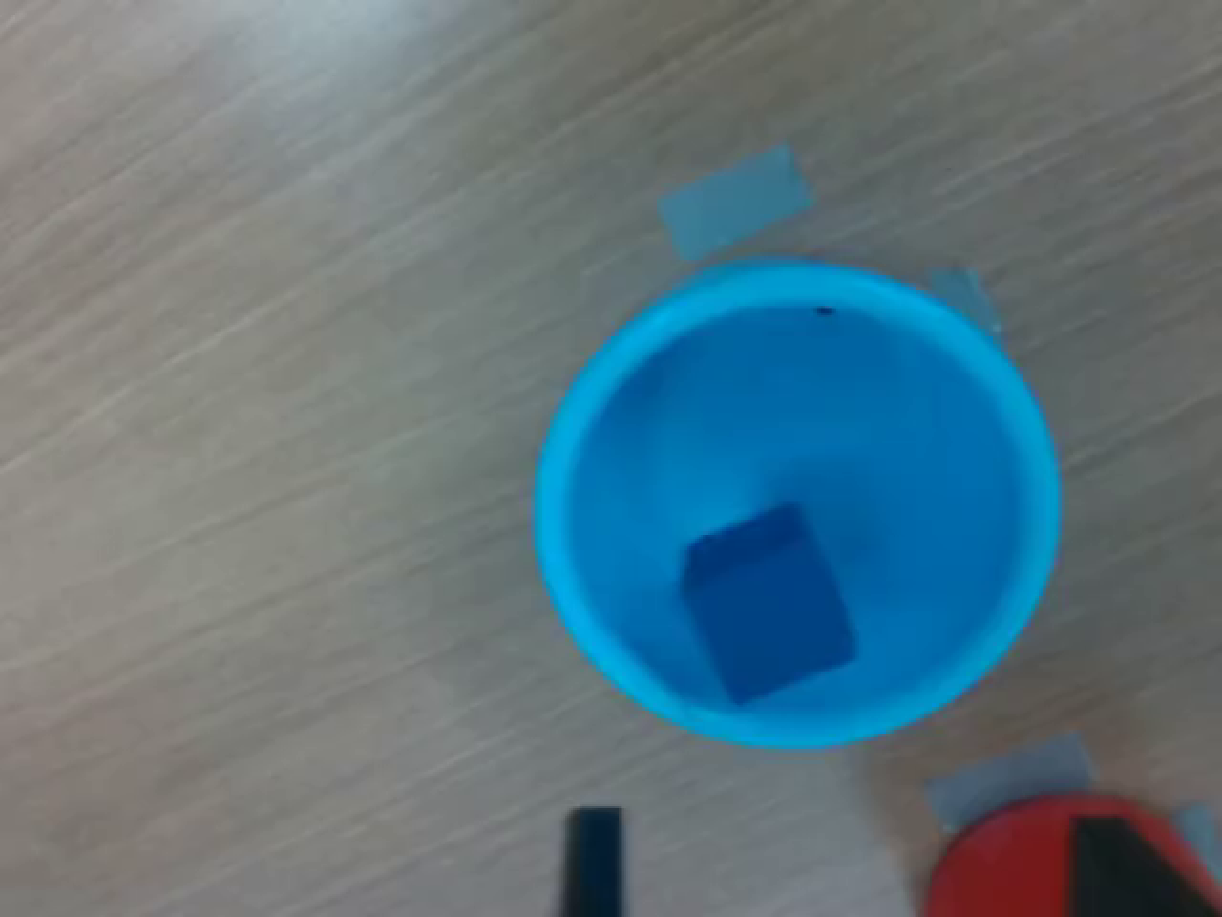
* **the blue cup distance to camera:** 23.3 centimeters.
* **the blue cup real width:** 10.0 centimeters.
